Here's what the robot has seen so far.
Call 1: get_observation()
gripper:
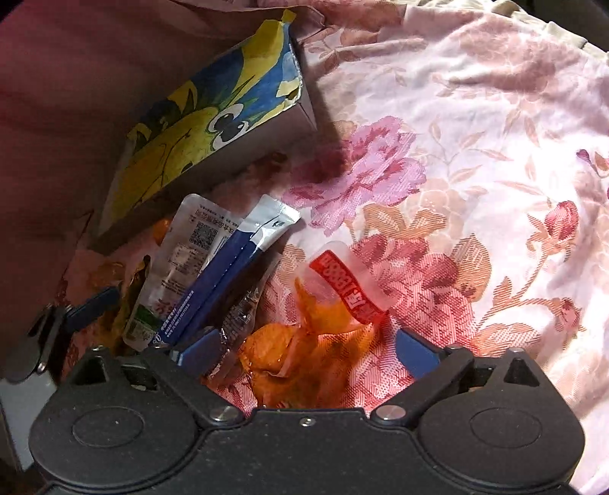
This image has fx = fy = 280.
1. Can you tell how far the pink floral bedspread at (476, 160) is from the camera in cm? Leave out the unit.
17.8
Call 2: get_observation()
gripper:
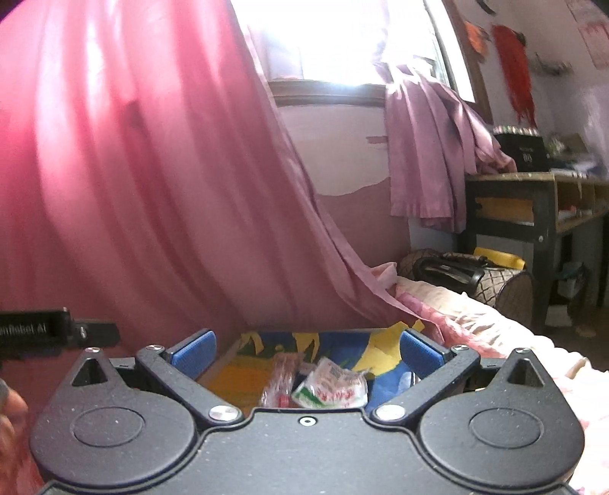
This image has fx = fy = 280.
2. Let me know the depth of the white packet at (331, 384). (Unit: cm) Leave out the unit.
38.1
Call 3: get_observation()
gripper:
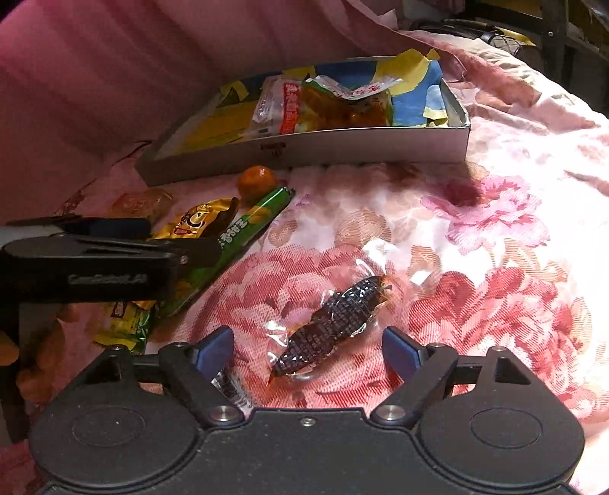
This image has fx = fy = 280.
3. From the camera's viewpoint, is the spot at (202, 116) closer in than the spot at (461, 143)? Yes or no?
No
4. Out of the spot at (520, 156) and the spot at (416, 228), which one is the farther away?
spot at (520, 156)
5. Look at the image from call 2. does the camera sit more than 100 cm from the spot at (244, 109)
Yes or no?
No
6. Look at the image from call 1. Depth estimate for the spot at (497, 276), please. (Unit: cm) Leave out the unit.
14.9
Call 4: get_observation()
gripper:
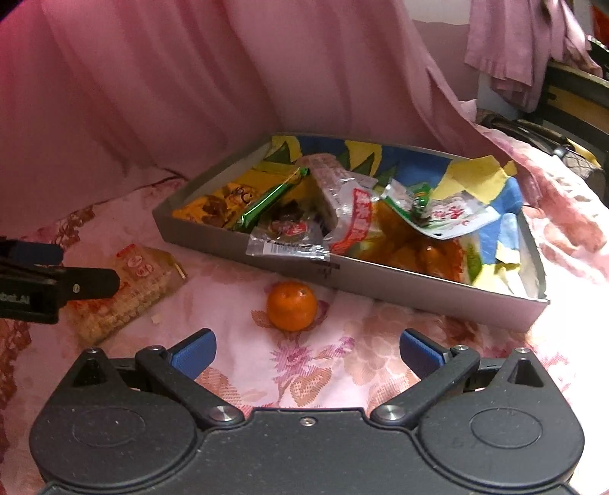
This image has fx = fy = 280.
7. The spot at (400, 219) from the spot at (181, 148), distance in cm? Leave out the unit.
37.6
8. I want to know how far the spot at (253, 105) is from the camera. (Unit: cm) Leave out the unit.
40.5
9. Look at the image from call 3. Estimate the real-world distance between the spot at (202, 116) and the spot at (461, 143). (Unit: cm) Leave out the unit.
38.0
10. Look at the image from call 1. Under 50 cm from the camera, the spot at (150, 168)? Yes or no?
Yes
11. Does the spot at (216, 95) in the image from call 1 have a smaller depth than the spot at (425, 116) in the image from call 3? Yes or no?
No
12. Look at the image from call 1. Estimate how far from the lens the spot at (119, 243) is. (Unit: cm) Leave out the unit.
32.3
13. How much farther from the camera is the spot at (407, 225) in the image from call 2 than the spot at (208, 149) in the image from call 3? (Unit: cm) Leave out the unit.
56.6
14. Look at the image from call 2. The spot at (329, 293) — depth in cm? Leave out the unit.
56.4
